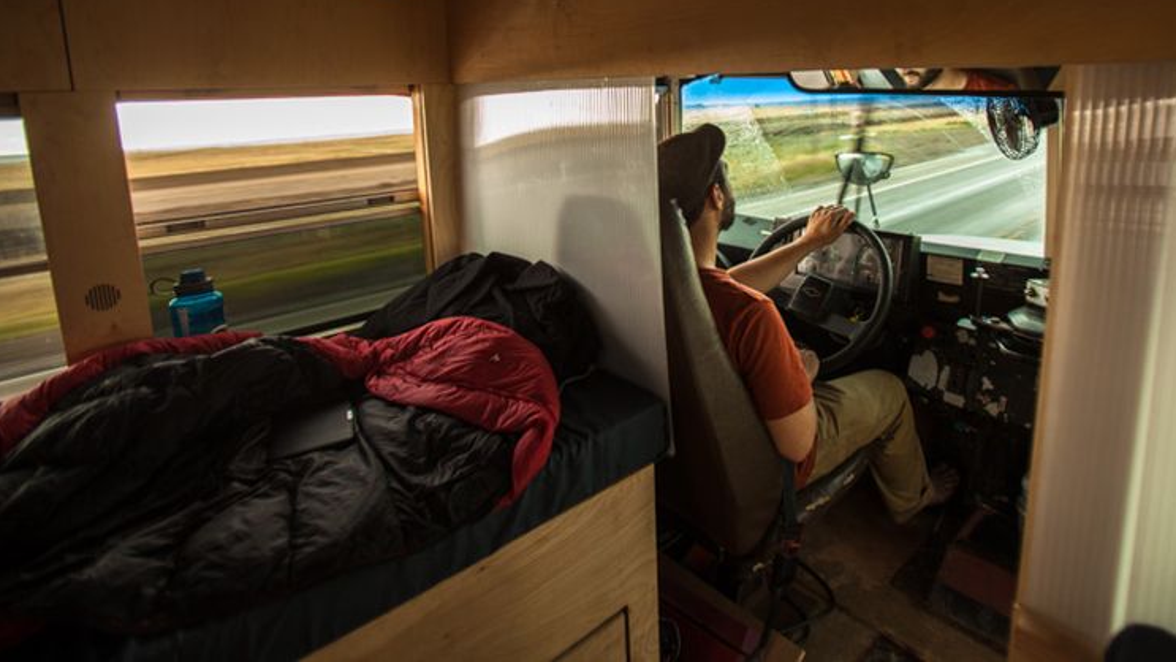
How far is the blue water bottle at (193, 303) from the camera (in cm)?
217.2
